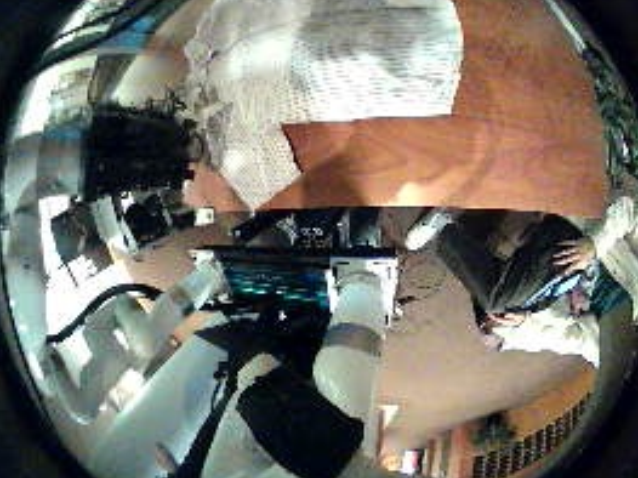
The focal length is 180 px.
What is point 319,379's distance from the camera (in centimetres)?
20.2

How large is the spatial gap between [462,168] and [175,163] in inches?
13.93

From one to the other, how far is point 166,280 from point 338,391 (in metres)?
3.397

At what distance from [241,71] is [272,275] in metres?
0.424

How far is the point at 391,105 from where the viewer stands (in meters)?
0.177

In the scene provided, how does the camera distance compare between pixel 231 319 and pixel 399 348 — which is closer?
pixel 231 319

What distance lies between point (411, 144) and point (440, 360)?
1.985 metres

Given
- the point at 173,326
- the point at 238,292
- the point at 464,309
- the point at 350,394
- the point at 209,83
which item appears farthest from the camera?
the point at 464,309

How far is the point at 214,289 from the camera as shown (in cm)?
49.7

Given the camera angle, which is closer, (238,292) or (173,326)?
(173,326)

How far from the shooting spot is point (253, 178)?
0.279 m

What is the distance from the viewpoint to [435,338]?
48.86 inches

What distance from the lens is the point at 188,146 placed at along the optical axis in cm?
19.0

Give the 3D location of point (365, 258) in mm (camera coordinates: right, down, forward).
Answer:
(87, 37, 340)

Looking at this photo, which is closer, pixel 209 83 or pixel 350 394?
pixel 350 394

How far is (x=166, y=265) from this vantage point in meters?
2.189

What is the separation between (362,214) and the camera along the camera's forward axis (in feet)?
2.321

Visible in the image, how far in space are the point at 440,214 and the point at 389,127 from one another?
0.750 meters

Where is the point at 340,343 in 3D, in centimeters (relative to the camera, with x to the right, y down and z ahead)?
(2.9, 14.1, 22.8)

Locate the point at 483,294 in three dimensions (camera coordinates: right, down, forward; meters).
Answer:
(0.544, 0.192, 0.459)

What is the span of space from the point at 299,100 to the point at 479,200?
272 millimetres

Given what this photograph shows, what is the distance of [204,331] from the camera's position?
1.484 feet

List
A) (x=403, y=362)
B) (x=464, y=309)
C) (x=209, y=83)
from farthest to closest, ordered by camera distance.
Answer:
(x=403, y=362) → (x=464, y=309) → (x=209, y=83)
